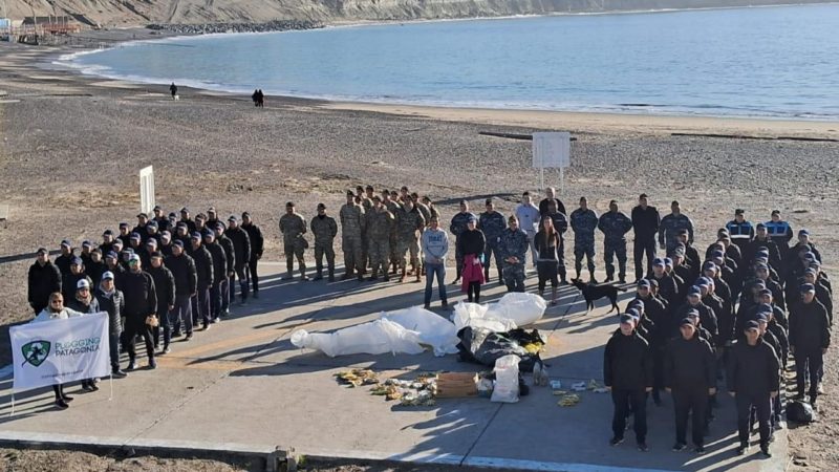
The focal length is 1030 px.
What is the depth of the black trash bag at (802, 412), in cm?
1206.2
